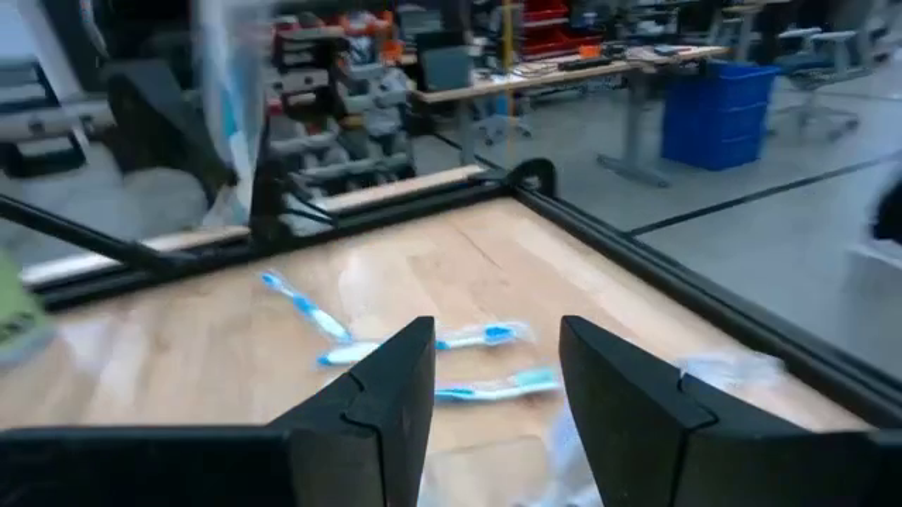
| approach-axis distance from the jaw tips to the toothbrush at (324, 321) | 32cm |
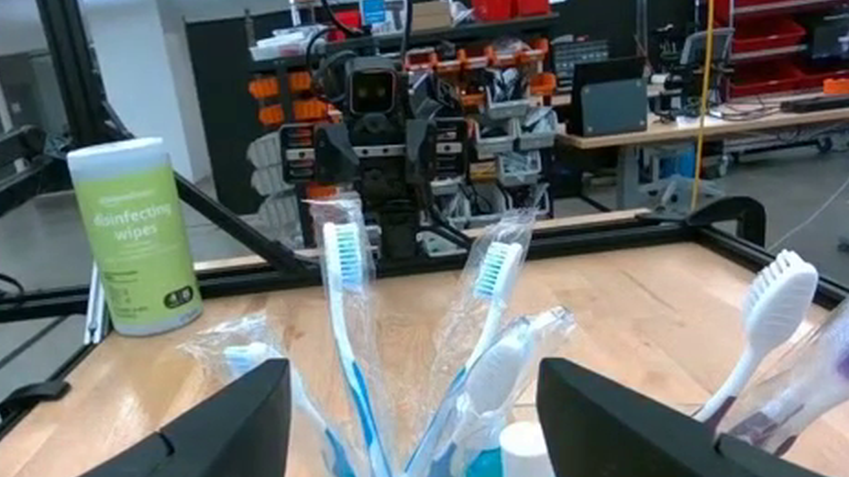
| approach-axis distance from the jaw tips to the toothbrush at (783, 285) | 7cm |
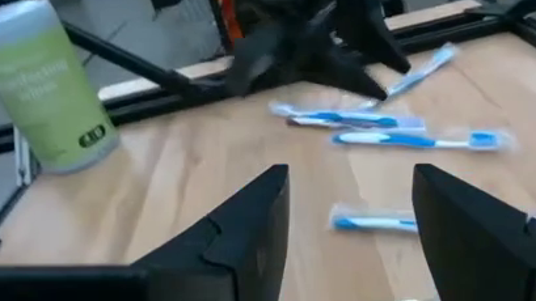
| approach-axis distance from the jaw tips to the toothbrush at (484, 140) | 30cm |
